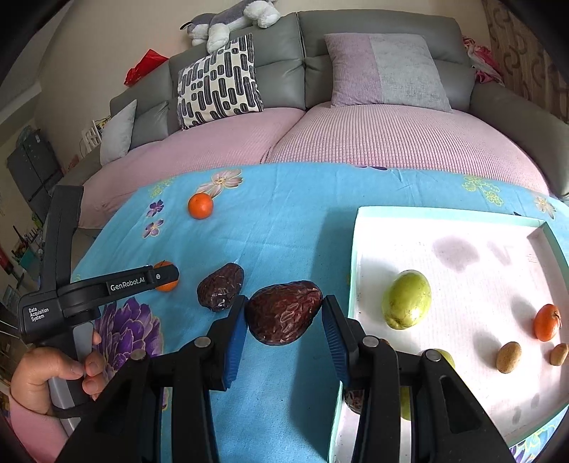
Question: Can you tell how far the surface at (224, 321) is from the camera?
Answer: 9.0 cm

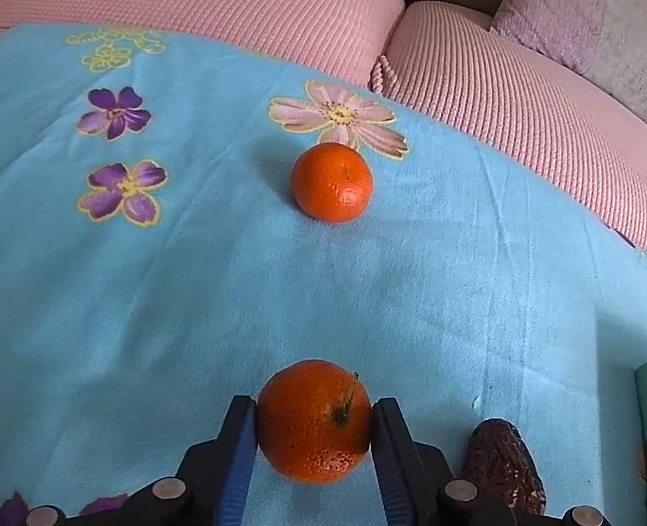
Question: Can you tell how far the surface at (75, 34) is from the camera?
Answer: 24.1 cm

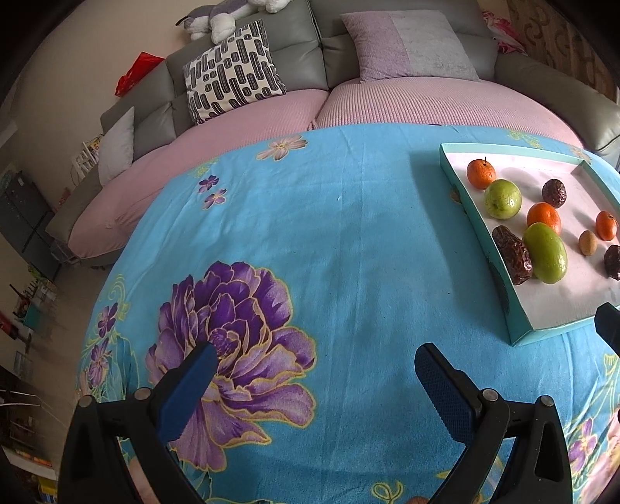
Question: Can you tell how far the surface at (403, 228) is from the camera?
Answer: 19.5 cm

